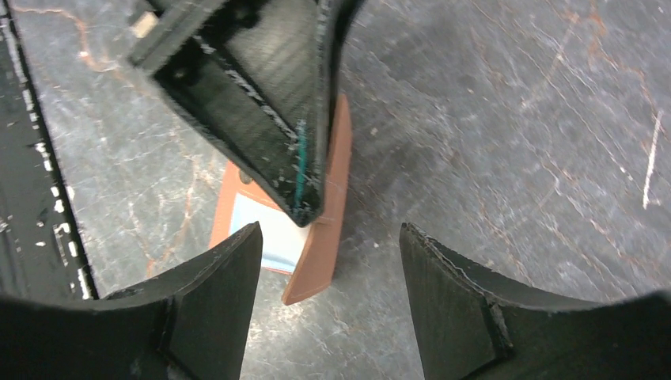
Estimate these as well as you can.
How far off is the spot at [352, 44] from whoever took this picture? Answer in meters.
roughly 0.253 meters
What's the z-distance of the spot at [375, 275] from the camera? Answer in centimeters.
roughly 22.9 centimeters
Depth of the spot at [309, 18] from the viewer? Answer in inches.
roughly 4.6 inches
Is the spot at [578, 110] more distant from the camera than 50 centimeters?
no
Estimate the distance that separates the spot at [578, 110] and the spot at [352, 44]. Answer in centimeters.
roughly 16.6 centimeters
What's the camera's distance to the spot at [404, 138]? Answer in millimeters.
roughly 241 millimeters
